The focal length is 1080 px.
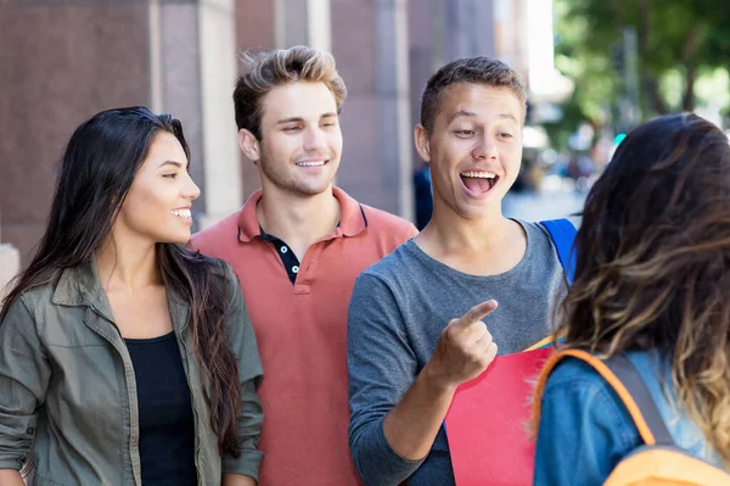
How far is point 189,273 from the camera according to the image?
350 centimetres

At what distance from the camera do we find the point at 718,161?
2.05 m

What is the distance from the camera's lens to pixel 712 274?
2.02 meters

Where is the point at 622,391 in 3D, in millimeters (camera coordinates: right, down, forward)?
(455, 262, 1913)

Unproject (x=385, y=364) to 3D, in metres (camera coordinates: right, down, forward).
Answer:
(0.05, 0.33, 2.94)

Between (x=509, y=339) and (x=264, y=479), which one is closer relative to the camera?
(x=509, y=339)

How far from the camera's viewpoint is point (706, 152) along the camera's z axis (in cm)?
206

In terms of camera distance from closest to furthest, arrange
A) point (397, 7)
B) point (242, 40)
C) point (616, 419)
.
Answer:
point (616, 419) → point (242, 40) → point (397, 7)

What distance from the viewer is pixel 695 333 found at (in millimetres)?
2004

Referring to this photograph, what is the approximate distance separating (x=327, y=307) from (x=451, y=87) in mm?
894

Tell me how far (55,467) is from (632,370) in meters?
1.90

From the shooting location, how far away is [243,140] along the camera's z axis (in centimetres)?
417

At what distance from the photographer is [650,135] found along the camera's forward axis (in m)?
2.09

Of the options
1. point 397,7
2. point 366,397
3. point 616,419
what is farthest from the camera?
point 397,7

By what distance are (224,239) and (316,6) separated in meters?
6.82

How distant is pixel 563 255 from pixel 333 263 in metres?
0.94

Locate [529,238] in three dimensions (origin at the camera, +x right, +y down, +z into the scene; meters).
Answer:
(0.49, -0.01, 3.21)

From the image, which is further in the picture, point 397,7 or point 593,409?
point 397,7

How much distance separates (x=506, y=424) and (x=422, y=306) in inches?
16.5

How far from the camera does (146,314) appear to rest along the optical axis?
11.2ft

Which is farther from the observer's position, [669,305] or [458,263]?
[458,263]

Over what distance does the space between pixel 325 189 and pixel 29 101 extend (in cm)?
325

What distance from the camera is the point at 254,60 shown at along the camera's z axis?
165 inches
